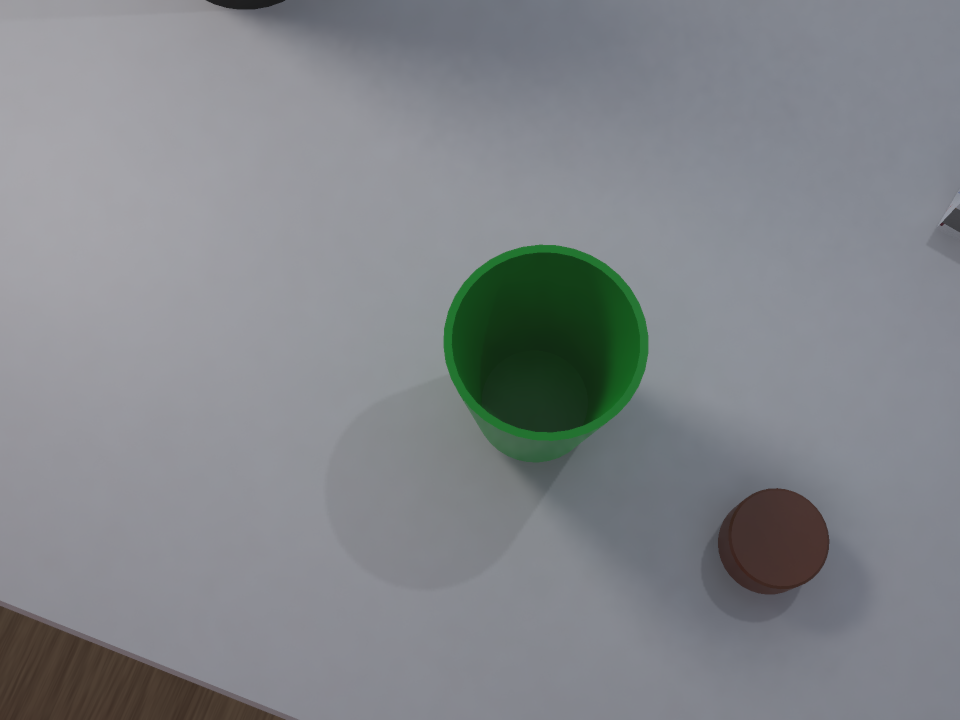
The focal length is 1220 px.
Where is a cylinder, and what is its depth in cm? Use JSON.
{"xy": [773, 541], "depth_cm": 47.8}
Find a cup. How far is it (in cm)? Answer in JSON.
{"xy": [544, 349], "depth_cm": 51.9}
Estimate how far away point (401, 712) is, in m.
0.48
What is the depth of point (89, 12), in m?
0.57
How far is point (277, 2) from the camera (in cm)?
57.2
